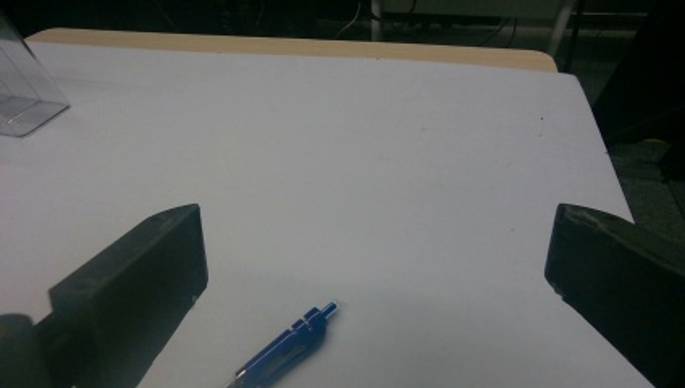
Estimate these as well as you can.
the spot at x=433, y=325 distance from viewpoint = 183 mm
the spot at x=346, y=351 camera distance = 177 mm
the spot at x=585, y=75 depth (from camera) = 1520 mm
depth to the spot at x=63, y=159 = 306 mm
the spot at x=676, y=156 distance from viewpoint = 1070 mm
depth reading for the spot at x=34, y=91 = 323 mm
